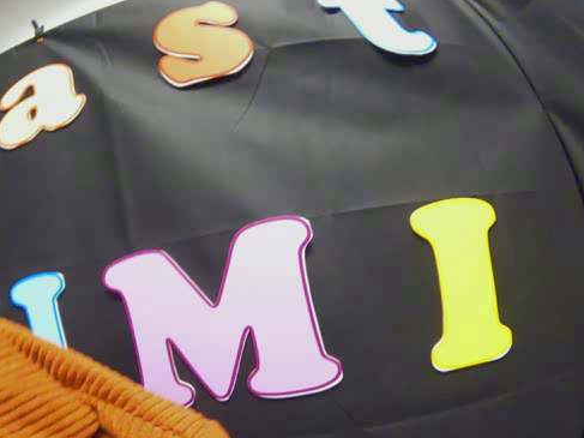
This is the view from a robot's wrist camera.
Q1. Find the depth of the surface at column 383, row 261. Reply in plain English.
A1. It's 57.3 cm away.

Q2. Find the depth of the surface at column 385, row 179. Reply in plain English.
A2. It's 61.4 cm away.

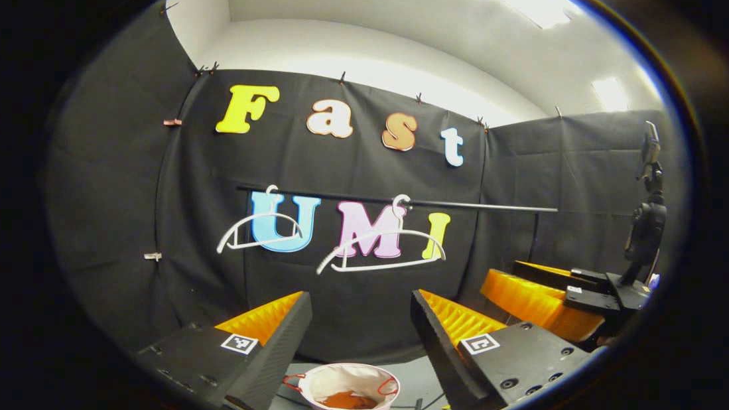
Q3. Find the depth of the surface at column 212, row 211. Reply in plain English.
A3. It's 79.9 cm away.

Q4. Find the depth of the surface at column 479, row 255. Reply in plain English.
A4. It's 116.9 cm away.

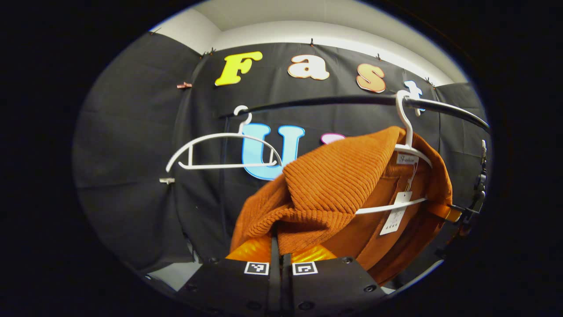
Q5. Find the depth of the surface at column 314, row 200. Reply in plain English.
A5. It's 9.4 cm away.

Q6. Find the depth of the surface at column 341, row 196. Reply in plain English.
A6. It's 9.0 cm away.

